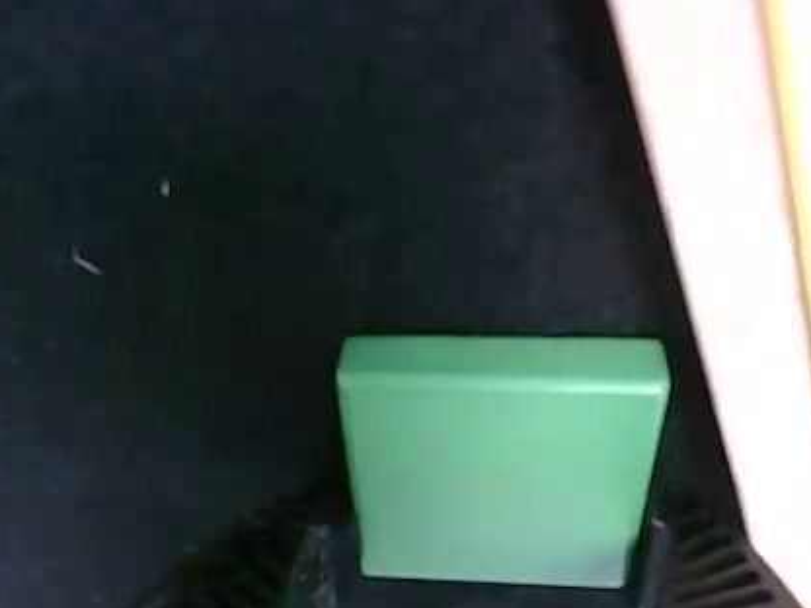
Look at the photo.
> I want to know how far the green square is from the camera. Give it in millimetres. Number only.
105
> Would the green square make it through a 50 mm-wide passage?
yes
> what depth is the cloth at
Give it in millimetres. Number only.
88
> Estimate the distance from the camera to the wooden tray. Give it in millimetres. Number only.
81
